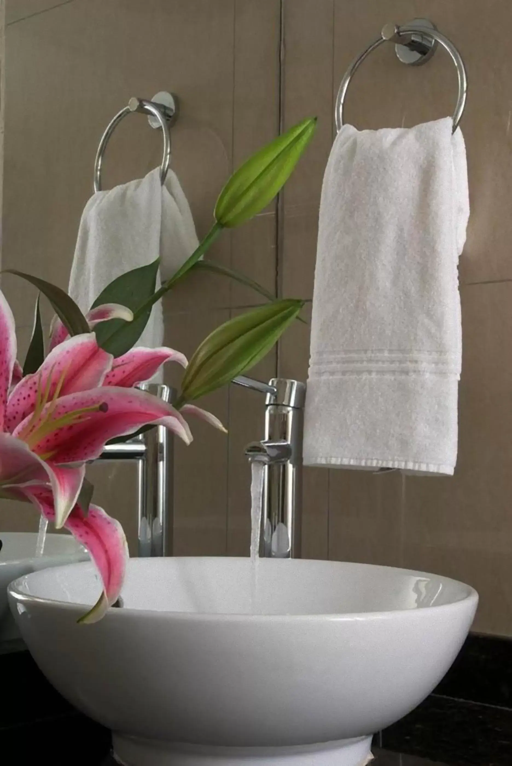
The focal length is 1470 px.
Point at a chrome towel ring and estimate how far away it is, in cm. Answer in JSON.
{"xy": [409, 54], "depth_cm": 185.6}
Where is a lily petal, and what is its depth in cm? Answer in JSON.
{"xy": [96, 423], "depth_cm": 103.3}
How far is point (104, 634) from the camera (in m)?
1.24
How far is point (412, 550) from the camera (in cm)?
181.3
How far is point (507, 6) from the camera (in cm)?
178.8
